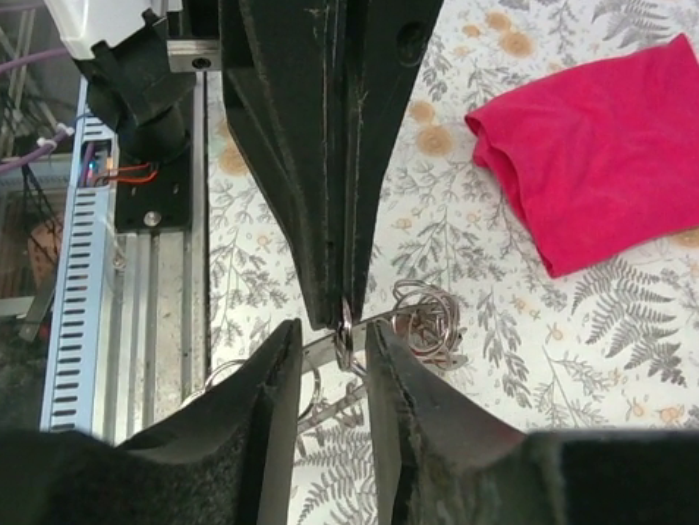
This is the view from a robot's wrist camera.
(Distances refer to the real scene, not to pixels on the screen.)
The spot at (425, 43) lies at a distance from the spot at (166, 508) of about 5 inches.
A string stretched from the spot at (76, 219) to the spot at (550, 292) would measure 17 inches.
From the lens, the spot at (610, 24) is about 27 inches away.
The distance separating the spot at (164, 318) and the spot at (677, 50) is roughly 25 inches.
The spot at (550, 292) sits 21 inches from the camera.
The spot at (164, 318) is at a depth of 19 inches.
